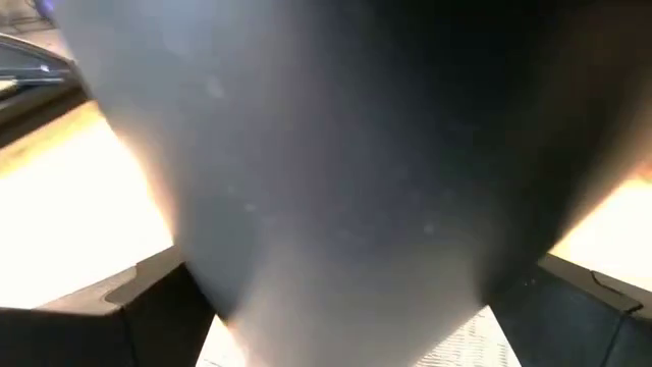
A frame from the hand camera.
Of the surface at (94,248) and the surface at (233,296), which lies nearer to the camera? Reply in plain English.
In the comparison between the surface at (94,248) and the surface at (233,296), the closer to the camera is the surface at (233,296).
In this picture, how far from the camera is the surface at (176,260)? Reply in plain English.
From the lens, the surface at (176,260) is about 7.7 cm away.
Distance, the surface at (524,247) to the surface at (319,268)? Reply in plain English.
Between the surface at (524,247) and the surface at (319,268), the distance is 4.3 cm.
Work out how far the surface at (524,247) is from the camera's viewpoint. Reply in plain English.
From the lens, the surface at (524,247) is about 6.7 cm away.
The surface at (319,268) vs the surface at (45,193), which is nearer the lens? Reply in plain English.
Weighing the surface at (319,268) against the surface at (45,193) for camera distance, the nearer is the surface at (319,268).
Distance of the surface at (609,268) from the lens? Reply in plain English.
Relative to the camera, the surface at (609,268) sits at a depth of 14.7 cm.
